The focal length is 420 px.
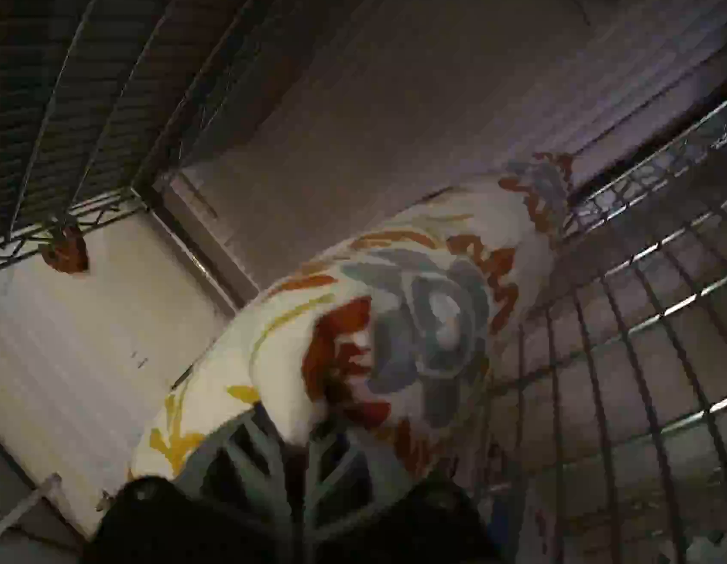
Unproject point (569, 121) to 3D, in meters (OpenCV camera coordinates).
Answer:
(0.248, -0.190, 0.503)

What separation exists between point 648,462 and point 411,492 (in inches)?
26.21

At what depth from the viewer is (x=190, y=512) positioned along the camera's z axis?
0.067m

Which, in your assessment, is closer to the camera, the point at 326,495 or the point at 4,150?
the point at 326,495

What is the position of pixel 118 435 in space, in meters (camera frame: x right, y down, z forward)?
(-0.722, 0.463, 1.116)

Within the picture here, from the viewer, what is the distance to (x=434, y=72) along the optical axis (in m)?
0.527

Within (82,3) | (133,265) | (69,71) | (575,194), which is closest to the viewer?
(82,3)

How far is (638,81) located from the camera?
0.458 metres

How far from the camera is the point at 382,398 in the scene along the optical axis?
0.121 metres

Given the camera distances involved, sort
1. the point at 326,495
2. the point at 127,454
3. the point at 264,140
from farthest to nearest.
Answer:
the point at 127,454 → the point at 264,140 → the point at 326,495

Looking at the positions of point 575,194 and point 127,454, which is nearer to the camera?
point 575,194

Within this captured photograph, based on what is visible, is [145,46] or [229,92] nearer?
[145,46]

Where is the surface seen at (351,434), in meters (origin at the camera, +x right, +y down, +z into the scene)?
(-0.002, 0.035, 0.095)

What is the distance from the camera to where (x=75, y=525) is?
59.81 inches

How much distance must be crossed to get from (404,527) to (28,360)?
1.555 metres

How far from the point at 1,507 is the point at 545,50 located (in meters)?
2.226

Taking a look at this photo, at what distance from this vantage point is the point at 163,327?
2.563 ft

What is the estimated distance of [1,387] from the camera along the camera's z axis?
130.6 cm

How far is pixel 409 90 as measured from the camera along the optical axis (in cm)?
54.6

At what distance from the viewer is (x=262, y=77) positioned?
51.2cm

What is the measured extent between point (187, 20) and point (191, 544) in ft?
1.317

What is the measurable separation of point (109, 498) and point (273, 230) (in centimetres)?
132.9

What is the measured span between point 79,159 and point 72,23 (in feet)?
0.569
